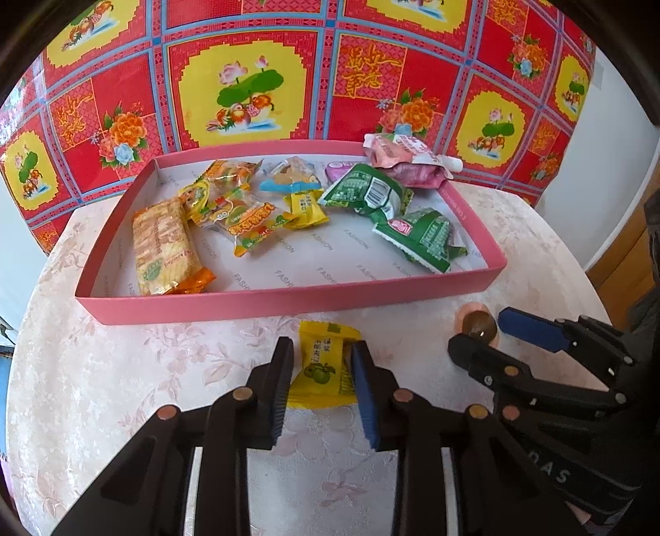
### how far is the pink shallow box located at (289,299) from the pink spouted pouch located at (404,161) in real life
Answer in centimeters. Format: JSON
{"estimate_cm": 14.4}

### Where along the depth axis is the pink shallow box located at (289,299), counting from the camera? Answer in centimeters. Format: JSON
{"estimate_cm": 12.3}

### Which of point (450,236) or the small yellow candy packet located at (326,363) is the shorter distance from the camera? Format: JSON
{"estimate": "small yellow candy packet located at (326,363)"}

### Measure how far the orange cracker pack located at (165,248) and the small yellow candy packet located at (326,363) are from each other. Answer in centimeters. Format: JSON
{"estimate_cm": 11.2}

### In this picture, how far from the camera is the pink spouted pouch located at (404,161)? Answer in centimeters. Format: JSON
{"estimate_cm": 17.7}

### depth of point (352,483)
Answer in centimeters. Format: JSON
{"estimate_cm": 8.8}

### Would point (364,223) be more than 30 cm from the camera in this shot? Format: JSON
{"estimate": false}

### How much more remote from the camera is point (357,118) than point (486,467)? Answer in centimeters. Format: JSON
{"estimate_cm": 16.8}

